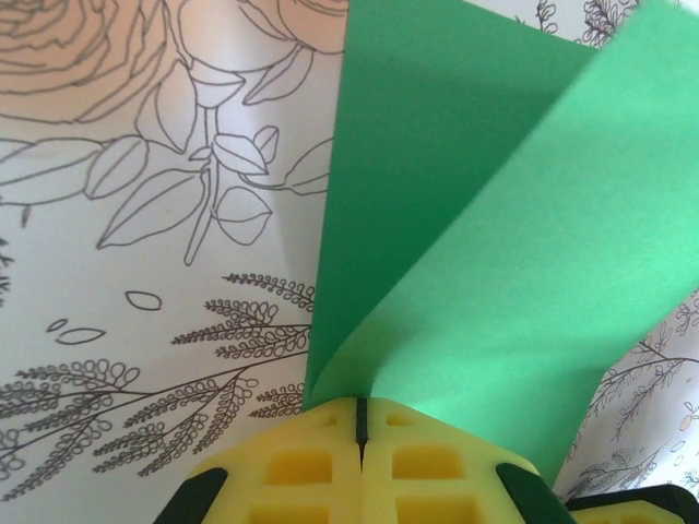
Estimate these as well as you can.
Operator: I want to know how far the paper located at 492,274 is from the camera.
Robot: 9.2 cm
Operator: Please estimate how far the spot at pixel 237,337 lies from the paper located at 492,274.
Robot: 5.4 cm
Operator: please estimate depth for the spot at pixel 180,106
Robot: 6.2 cm
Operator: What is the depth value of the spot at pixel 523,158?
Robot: 8.6 cm
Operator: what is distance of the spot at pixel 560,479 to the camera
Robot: 14.7 cm
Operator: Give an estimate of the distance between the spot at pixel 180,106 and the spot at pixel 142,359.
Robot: 4.1 cm
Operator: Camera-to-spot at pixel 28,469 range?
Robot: 6.7 cm
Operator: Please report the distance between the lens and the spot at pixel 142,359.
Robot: 7.0 cm
